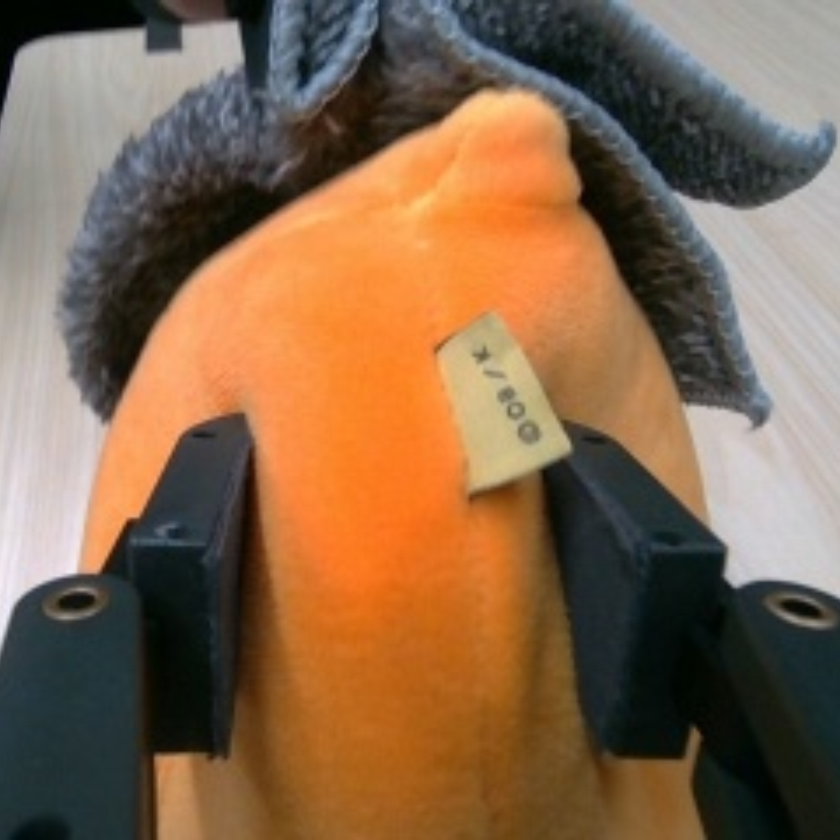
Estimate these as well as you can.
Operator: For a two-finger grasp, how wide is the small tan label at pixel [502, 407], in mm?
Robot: approximately 11 mm
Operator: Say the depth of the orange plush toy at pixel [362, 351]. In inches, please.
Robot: approximately 3.5 in
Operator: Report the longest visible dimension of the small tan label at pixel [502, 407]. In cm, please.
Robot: approximately 1.8 cm
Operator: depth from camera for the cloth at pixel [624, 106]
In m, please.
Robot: approximately 0.133 m
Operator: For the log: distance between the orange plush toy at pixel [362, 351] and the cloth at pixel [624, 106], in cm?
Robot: approximately 8.1 cm
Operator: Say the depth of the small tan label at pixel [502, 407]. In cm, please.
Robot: approximately 8.5 cm
